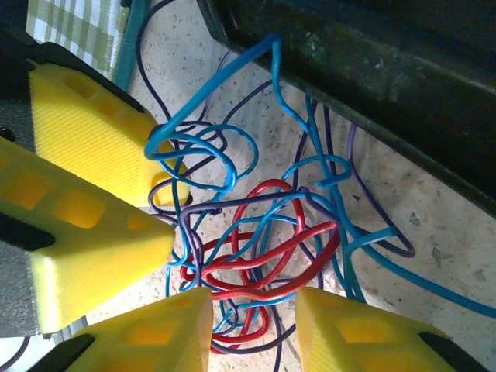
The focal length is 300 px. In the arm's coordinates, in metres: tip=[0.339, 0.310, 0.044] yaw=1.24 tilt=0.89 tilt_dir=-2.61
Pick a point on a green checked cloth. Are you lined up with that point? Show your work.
Green checked cloth: pixel (88, 27)
Going straight down, the gripper lands at: (280, 293)
Gap right in the image ≈ -0.226 m
Gap up in the image ≈ 0.199 m
Image right, in the arm's axes = (cos(yaw), sin(yaw)) = (cos(1.24), sin(1.24)) = (0.325, 0.946)
Image up, in the arm's axes = (-sin(yaw), cos(yaw)) = (-0.946, 0.325)
Move = gap right × image right + gap up × image up = -0.226 × (0.325, 0.946) + 0.199 × (-0.946, 0.325) = (-0.262, -0.149) m
New position = tip + move = (0.339, 0.310) + (-0.262, -0.149) = (0.077, 0.161) m
Length of the move = √((-0.262)² + (-0.149)²) = 0.301 m
Lined up (within 0.02 m)? 0.301 ≥ 0.02, so no
